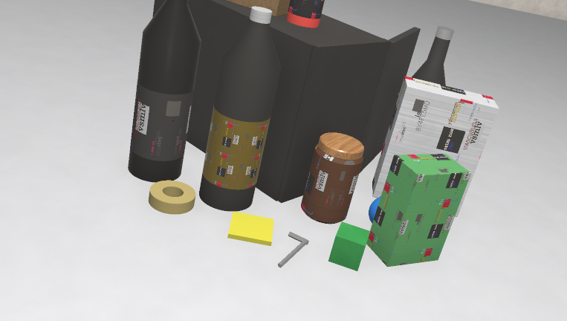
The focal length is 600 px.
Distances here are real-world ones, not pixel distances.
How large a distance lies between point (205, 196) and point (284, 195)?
135mm

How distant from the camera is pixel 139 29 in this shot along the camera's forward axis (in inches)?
68.19

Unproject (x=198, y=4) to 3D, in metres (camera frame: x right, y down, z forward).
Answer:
(-0.147, -0.272, 1.044)

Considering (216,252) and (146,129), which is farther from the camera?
(146,129)

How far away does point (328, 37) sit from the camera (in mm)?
957

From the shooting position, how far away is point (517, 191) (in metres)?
1.253

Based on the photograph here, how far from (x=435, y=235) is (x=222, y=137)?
0.354 m

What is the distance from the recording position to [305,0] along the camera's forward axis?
38.21 inches

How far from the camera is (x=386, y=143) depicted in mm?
1076

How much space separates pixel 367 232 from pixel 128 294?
354 millimetres

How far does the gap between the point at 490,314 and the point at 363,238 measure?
0.207m

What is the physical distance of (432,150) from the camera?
3.417ft

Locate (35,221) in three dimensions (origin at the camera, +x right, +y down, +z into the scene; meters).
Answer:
(-0.336, 0.083, 0.821)

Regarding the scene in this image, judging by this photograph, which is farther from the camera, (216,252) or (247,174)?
(247,174)

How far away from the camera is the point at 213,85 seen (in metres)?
1.058

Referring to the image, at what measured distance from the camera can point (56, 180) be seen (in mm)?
925
